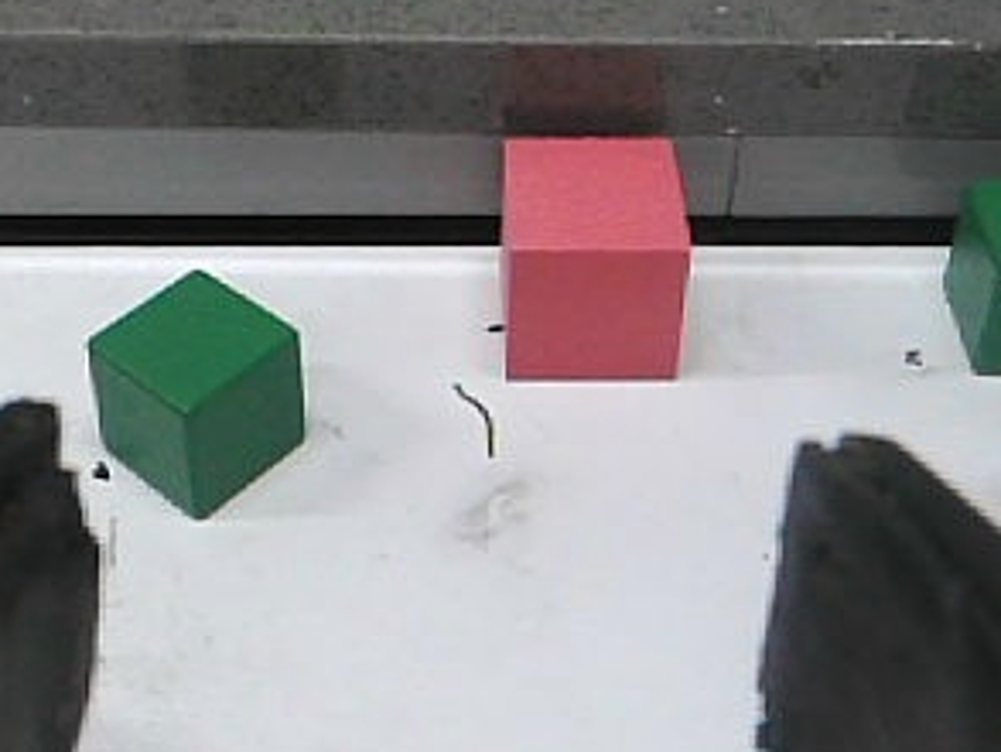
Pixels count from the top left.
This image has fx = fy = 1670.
Would you mind estimating how wide the pink cube at (592,240) is?
Approx. 5.9 cm.
What distance separates the pink cube at (592,240) from the camera?
Approx. 54.0 cm.
